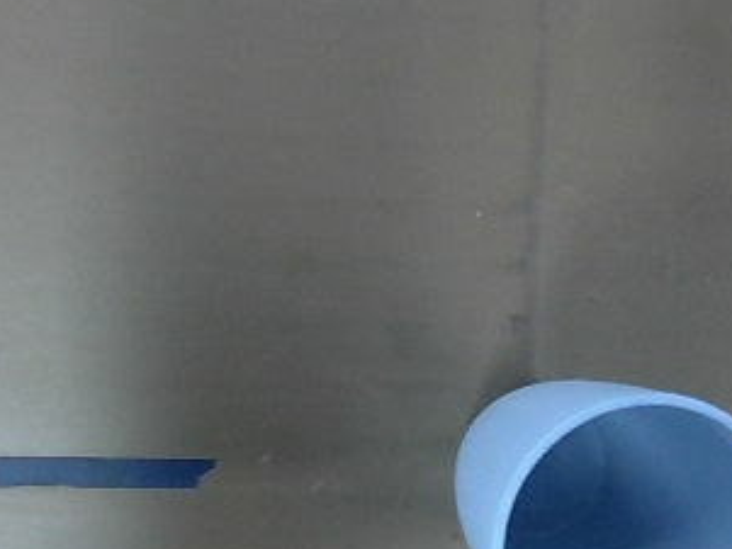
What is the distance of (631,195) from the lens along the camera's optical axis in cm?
37.5

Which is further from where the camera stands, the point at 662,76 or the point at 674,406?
the point at 662,76

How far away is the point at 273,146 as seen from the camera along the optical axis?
36.4cm

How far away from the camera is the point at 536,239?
0.373 m

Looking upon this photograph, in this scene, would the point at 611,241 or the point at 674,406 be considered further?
the point at 611,241

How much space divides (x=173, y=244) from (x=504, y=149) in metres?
0.112

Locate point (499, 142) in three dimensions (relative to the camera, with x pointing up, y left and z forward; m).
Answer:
(0.043, -0.043, 0.370)

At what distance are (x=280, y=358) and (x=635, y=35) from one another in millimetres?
156

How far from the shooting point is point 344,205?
367mm

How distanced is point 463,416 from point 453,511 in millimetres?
32

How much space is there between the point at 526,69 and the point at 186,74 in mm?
109

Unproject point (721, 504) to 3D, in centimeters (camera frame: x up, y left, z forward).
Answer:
(-6.4, -9.8, 30.9)

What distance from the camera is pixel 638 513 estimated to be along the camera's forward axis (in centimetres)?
35.6

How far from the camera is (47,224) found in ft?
1.175

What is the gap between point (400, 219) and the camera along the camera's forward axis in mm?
369

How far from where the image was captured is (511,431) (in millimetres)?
311

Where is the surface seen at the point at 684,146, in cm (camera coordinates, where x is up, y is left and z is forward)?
(4.2, -10.5, 37.6)

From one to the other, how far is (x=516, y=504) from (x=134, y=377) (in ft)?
0.439

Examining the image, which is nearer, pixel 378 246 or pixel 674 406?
pixel 674 406

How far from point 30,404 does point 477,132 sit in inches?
6.68

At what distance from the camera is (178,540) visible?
36.7 centimetres
